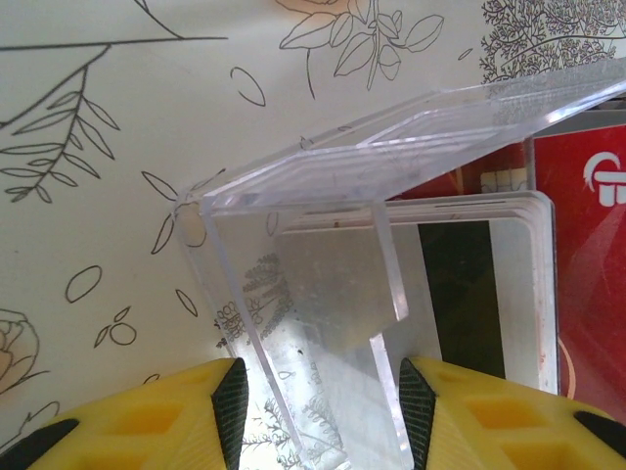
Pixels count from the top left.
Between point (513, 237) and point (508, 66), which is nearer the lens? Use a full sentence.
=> Checking point (508, 66) against point (513, 237), the one with less depth is point (513, 237).
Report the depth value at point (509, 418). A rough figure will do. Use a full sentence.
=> By my estimate, point (509, 418) is 7 centimeters from the camera.
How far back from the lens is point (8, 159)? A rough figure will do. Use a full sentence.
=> In this image, the depth of point (8, 159) is roughly 7 centimeters.
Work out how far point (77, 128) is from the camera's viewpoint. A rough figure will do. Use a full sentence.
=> The distance from the camera to point (77, 128) is 7 centimeters.
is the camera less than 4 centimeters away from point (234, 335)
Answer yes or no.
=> no
